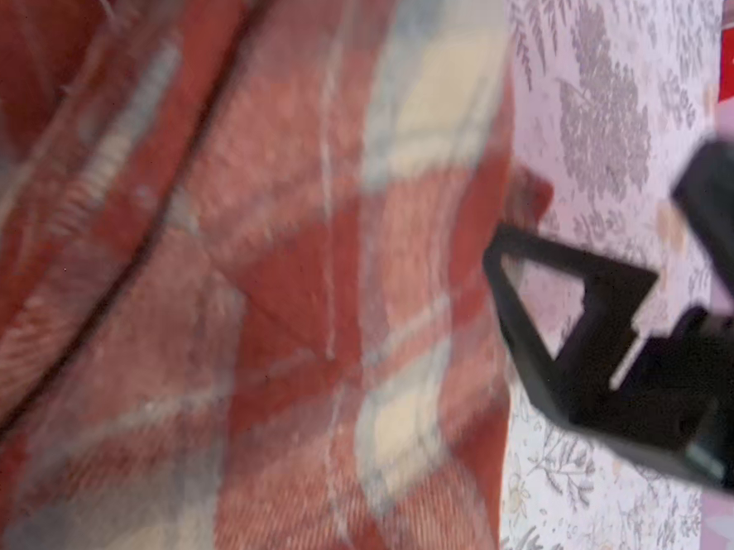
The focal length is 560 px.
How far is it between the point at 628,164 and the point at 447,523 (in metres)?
0.296

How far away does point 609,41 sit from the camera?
38.3 cm

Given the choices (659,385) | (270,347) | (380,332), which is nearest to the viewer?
(270,347)

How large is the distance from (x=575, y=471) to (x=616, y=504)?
7.2cm

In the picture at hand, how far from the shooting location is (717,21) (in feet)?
1.991

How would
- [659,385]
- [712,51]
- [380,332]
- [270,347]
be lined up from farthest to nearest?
[712,51], [659,385], [380,332], [270,347]

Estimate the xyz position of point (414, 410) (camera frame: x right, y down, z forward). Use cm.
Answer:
(1.3, 3.9, 17.4)

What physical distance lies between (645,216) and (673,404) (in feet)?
0.842

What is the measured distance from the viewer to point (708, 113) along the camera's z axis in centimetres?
57.8

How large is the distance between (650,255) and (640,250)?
21 mm

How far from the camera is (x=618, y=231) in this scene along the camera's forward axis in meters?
0.391

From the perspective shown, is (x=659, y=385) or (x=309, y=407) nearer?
(x=309, y=407)

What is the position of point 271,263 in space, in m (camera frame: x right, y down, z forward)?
(-0.022, -0.002, 0.121)

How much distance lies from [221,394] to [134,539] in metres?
0.033

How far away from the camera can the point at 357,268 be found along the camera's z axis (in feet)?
0.465

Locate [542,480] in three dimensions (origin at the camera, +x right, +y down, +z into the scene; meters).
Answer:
(0.085, 0.099, 0.298)

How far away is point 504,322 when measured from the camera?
0.225 m

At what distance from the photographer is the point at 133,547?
98 millimetres

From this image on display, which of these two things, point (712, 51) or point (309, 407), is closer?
point (309, 407)

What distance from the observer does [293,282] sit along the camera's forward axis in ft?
0.416

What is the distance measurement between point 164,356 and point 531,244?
16.4 centimetres

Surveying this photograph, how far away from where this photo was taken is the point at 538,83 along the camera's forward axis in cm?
30.4
